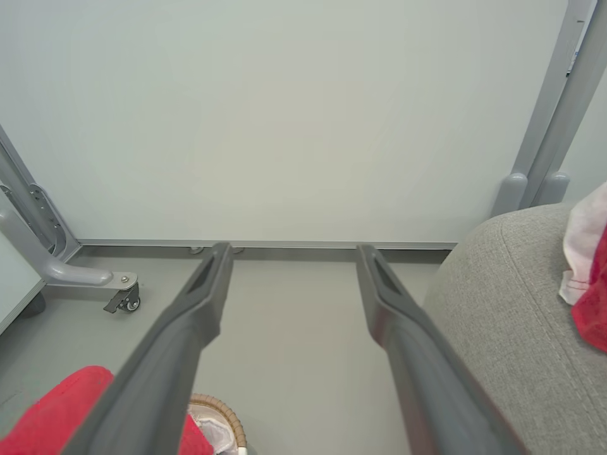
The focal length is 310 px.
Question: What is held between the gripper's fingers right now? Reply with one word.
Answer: Nothing

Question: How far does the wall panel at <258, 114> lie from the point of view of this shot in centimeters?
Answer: About 50.9 cm

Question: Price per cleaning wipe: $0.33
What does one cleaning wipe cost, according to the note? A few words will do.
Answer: $0.33 per wipe

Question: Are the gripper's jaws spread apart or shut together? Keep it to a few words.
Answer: Open, spread apart

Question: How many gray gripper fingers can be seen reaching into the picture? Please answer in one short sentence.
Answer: There are two gray gripper fingers.

